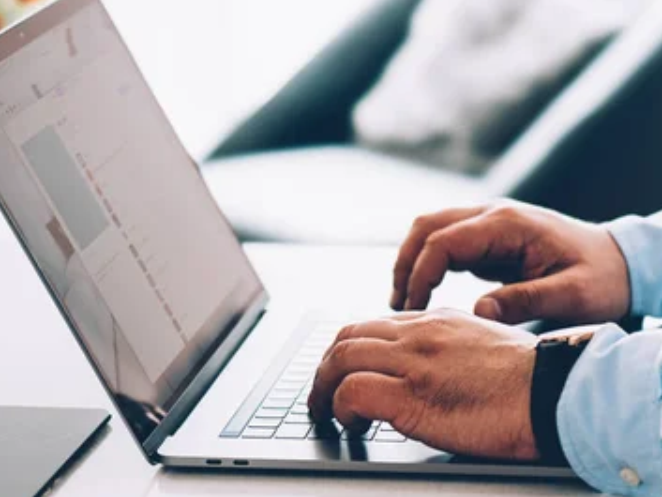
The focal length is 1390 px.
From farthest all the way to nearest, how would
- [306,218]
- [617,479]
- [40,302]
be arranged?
1. [306,218]
2. [40,302]
3. [617,479]

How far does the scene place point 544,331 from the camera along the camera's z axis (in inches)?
42.3

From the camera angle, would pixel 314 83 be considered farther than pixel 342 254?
Yes

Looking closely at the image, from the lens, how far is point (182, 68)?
388cm

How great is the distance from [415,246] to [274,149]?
155 centimetres

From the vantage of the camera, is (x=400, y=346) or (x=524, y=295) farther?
(x=524, y=295)

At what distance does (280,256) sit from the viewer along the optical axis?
1.32 m

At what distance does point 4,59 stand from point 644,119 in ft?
4.87

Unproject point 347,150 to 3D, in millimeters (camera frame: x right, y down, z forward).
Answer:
(33, -187, 2670)

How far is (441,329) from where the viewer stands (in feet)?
2.95

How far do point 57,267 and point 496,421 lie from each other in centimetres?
29

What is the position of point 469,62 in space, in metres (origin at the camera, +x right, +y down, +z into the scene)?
(0.26, -0.34, 2.58)

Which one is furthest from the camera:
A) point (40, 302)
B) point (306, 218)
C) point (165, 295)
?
point (306, 218)

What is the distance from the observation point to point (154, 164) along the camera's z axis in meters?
1.08

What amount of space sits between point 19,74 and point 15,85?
0.01 m

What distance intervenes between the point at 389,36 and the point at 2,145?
1.95 metres

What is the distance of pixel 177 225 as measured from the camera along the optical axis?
107cm

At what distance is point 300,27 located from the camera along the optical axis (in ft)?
12.3

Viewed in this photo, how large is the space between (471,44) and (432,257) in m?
1.56

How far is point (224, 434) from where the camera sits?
90 cm

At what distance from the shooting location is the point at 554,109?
234 cm

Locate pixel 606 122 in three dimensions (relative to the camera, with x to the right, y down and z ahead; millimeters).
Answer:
(443, -202, 2222)

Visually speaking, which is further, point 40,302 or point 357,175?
point 357,175
